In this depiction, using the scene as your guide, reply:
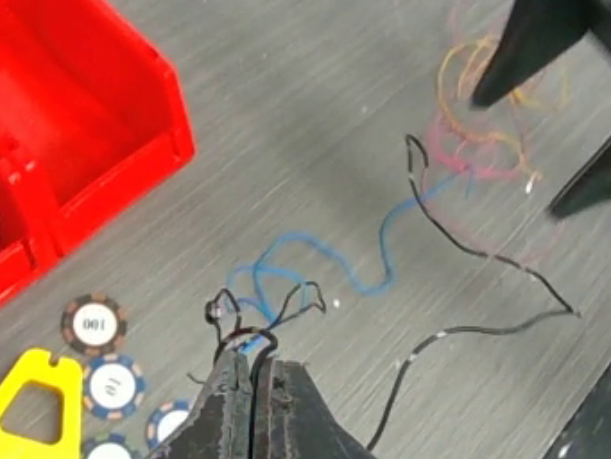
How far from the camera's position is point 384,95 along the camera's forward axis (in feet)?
2.155

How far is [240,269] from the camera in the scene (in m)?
0.539

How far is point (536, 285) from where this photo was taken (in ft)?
2.112

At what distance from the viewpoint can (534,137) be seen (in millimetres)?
713

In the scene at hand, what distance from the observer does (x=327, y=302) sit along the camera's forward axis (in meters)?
0.556

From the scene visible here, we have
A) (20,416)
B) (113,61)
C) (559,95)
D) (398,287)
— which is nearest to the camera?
(20,416)

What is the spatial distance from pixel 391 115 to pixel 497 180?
109 millimetres

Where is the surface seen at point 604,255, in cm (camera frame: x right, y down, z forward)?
(26.3, 2.4, 69.0)

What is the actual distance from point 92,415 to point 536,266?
384 mm

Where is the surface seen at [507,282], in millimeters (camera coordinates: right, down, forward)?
(163, 44, 633)

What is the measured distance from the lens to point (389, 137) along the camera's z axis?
0.642m

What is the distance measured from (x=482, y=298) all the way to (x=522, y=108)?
0.205m

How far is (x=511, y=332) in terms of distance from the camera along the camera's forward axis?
2.015ft

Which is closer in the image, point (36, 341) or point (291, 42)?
point (36, 341)

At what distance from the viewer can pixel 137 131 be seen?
536 millimetres

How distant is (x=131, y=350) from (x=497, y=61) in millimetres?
283

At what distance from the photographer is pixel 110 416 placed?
1.508ft

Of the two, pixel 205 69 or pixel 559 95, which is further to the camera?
pixel 559 95

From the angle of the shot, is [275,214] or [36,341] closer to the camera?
[36,341]

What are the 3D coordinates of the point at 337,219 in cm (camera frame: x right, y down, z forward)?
(2.4, -0.7, 58.8)

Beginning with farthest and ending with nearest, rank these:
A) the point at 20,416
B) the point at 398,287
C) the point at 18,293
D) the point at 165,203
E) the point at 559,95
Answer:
the point at 559,95
the point at 398,287
the point at 165,203
the point at 18,293
the point at 20,416

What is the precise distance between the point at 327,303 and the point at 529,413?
18.2 cm

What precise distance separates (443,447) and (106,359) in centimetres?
24.6
